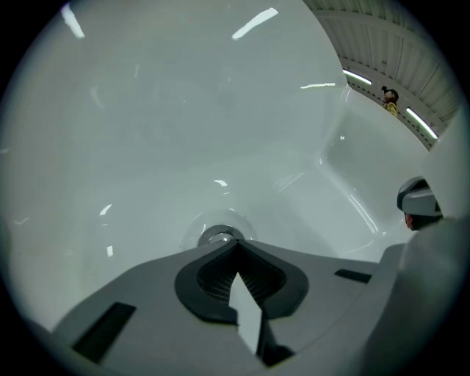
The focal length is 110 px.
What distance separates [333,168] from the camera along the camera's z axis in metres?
0.409

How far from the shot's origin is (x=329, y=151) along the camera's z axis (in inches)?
16.11

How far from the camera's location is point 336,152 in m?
0.388

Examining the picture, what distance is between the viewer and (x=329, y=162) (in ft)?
1.358
